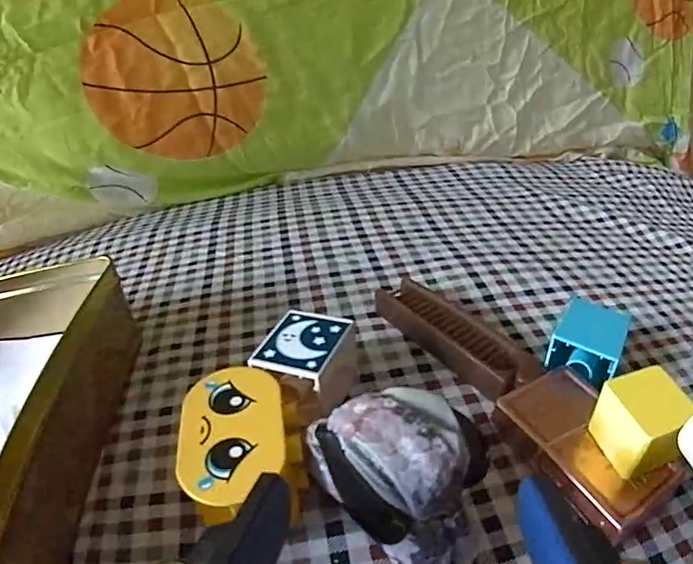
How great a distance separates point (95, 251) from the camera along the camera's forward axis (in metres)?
0.354

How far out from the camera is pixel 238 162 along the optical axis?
1.300ft

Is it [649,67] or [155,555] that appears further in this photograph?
[649,67]

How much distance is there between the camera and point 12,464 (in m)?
0.115

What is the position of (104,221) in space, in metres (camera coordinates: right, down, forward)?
(-0.235, -0.067, 0.402)

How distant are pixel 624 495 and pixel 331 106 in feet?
1.201

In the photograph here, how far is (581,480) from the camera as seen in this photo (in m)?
0.130

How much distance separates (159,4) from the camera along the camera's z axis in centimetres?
29.8

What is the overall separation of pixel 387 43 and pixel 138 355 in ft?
1.055

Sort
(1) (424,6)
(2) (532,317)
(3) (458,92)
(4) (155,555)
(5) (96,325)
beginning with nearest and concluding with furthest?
(4) (155,555) → (5) (96,325) → (2) (532,317) → (1) (424,6) → (3) (458,92)

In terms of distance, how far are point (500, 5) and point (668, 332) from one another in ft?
1.116

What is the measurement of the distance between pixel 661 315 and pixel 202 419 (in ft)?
0.850

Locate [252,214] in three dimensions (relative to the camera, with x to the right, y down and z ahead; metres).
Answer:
(-0.078, -0.057, 0.376)

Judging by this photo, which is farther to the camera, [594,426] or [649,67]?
[649,67]

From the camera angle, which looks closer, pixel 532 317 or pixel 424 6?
pixel 532 317

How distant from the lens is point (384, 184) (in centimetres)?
42.2

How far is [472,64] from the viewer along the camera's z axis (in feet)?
1.313

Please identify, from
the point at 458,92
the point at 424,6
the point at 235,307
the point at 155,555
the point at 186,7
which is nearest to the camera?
the point at 155,555

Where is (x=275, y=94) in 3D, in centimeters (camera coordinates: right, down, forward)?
(-6.3, -16.1, 36.9)

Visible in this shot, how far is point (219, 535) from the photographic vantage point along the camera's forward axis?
8.0cm

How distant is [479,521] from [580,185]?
1.245ft

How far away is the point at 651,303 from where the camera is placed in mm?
246

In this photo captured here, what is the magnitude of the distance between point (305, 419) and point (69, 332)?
0.109 meters
